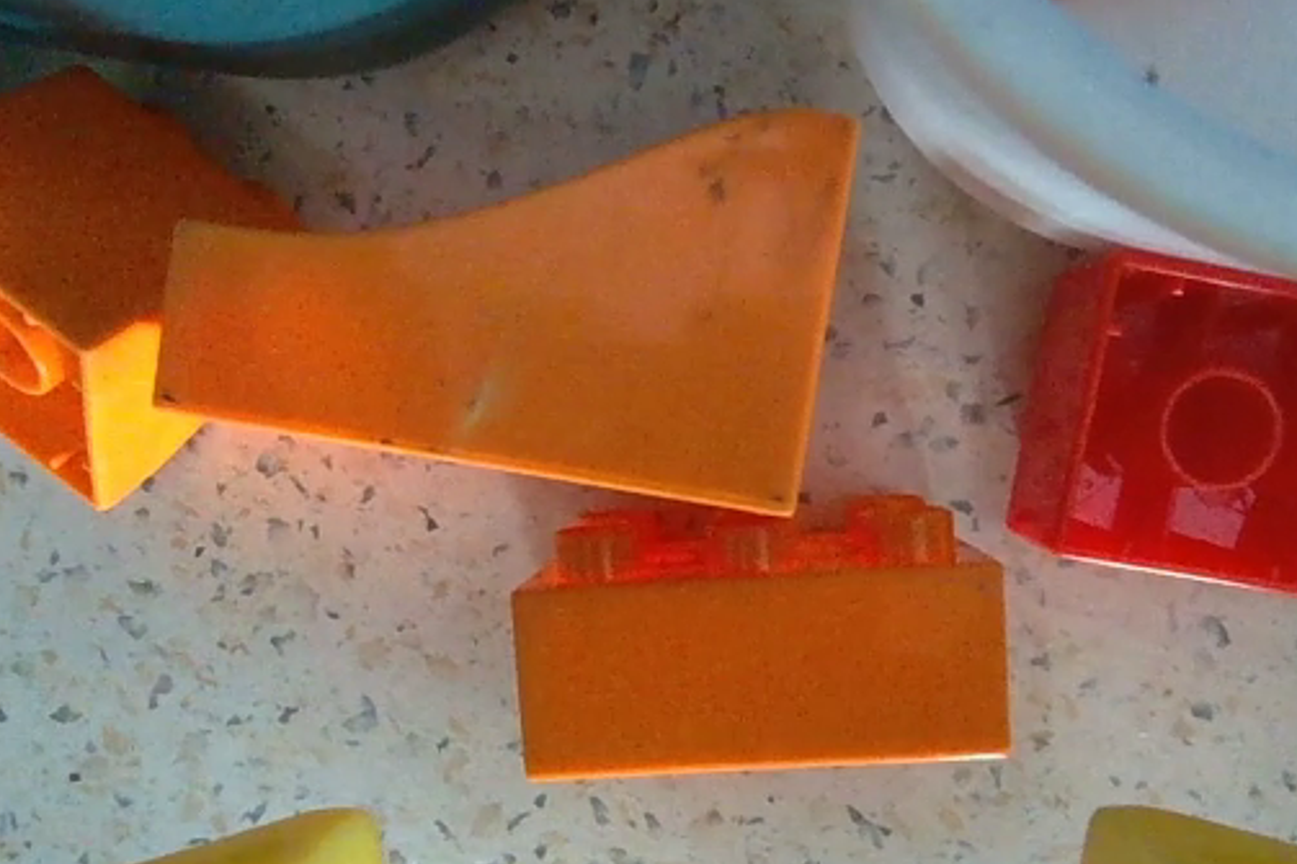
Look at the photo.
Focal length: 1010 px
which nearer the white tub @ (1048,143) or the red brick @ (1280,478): white tub
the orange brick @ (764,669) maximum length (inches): 2
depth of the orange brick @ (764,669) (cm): 10
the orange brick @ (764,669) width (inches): 1
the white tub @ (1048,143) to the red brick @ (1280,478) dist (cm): 6
